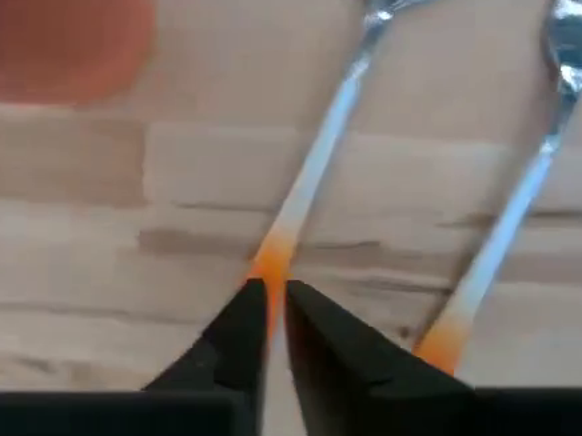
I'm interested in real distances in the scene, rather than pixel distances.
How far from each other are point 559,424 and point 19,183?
164 mm

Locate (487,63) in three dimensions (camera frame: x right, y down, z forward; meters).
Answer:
(0.062, -0.049, 0.147)

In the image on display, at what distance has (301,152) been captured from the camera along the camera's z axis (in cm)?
14.7

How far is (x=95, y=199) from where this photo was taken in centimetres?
14.7

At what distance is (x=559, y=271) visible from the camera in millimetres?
151

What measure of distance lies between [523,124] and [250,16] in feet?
0.313

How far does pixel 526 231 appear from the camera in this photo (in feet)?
0.491

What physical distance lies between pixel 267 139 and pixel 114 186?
0.056 meters

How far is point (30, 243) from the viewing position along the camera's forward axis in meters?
0.147

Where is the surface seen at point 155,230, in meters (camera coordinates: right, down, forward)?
(-0.048, 0.004, 0.148)

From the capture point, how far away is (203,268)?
14.9 centimetres

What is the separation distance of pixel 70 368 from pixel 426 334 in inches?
5.04

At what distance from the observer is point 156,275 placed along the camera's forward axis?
0.487 feet

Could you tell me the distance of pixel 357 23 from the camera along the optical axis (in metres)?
0.145

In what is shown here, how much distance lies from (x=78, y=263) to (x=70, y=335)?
2.7 cm

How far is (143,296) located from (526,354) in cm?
13.2

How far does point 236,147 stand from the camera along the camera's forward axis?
147 millimetres

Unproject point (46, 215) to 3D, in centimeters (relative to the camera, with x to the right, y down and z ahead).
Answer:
(-8.9, -0.1, 14.6)
